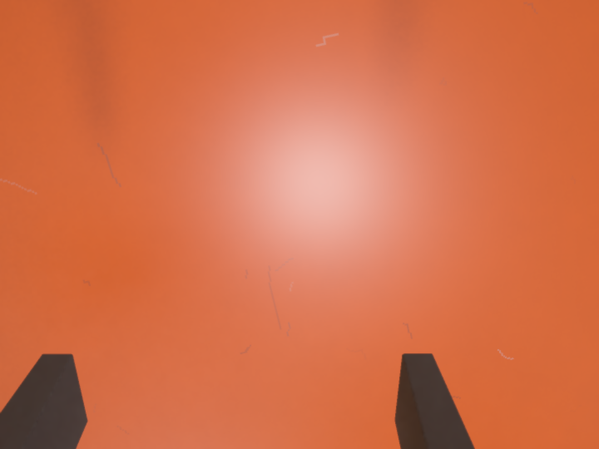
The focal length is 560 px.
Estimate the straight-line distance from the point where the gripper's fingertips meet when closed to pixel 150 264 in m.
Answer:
0.045

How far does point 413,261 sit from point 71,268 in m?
0.085

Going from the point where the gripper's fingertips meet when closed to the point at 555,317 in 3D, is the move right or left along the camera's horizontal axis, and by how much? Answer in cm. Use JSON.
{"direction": "right", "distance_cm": 8.2}

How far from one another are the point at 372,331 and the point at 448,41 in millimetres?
75

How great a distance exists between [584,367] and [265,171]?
108mm

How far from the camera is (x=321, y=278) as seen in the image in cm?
14.4

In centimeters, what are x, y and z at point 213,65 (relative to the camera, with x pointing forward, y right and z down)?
(12.8, -2.0, -3.6)

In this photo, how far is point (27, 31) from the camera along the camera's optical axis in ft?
0.398

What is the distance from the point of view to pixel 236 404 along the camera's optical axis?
14.9 cm

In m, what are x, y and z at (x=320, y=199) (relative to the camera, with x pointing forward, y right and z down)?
(0.139, 0.005, -0.006)

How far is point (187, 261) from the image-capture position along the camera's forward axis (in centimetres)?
13.8

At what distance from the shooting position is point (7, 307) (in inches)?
5.31

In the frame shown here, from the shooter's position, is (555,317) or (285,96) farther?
(555,317)

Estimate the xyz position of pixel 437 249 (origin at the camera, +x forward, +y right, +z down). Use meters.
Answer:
(0.147, 0.036, 0.006)

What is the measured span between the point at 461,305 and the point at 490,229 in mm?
22

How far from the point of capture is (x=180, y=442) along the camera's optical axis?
0.150m

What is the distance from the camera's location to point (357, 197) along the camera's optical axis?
0.461 feet

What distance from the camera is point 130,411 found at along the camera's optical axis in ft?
0.477

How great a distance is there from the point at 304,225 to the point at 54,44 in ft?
0.228

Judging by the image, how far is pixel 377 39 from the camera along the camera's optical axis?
0.433 feet

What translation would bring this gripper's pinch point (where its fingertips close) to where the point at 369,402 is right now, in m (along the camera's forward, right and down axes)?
(0.048, 0.031, 0.018)

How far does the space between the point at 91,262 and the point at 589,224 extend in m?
0.129
